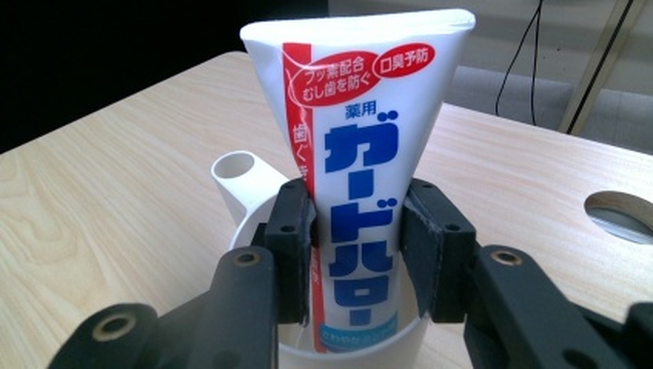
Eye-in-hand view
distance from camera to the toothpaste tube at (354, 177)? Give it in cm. I'd estimate 8.6 centimeters.
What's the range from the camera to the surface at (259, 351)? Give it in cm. Approximately 4.7 centimeters.
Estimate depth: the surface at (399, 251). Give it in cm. 9.5 centimeters, roughly.
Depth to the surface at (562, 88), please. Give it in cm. I'd say 118.9 centimeters.
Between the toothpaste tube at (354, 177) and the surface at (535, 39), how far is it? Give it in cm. roughly 136.1 centimeters
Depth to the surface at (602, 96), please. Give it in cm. Depth: 115.4 centimeters.
